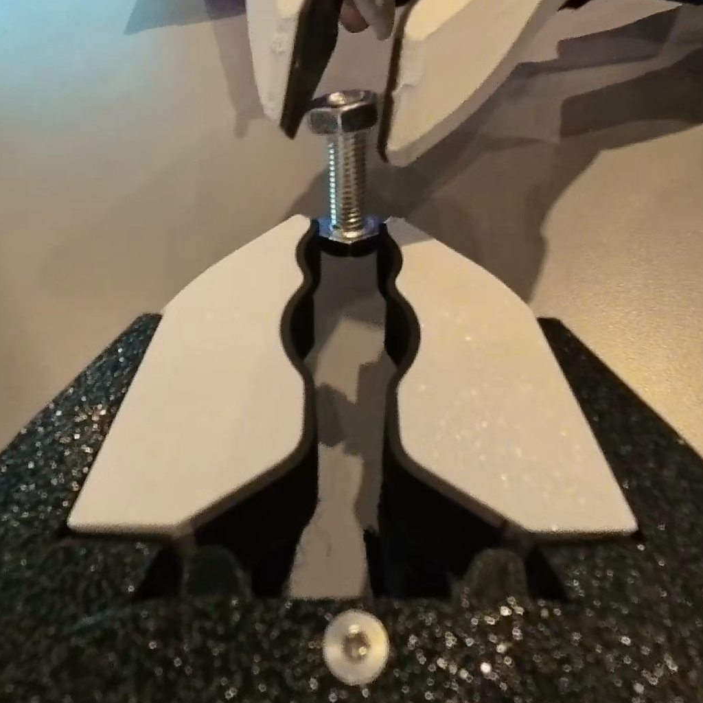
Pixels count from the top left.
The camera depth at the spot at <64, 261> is 9 inches.
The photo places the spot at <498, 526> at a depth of 3 inches.
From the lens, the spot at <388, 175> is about 9 inches away.
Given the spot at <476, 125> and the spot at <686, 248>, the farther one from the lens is the spot at <476, 125>.
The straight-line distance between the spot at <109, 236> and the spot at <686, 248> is 9 inches.
